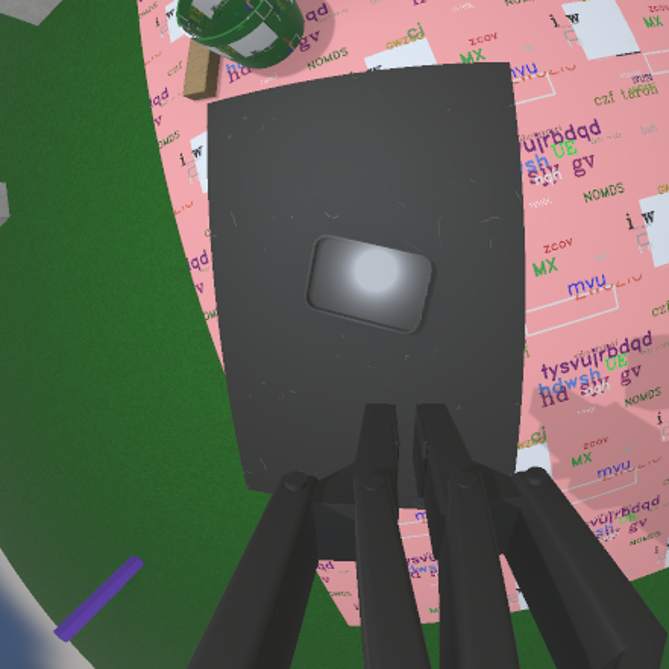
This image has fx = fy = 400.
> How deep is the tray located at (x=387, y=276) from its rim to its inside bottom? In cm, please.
0.8
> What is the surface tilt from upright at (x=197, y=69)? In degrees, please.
89
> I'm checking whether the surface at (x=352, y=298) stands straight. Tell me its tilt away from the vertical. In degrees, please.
90
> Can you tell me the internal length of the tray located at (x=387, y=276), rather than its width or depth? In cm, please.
8.7
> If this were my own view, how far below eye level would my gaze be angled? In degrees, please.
68
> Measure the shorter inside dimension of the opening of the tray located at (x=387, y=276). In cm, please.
5.6
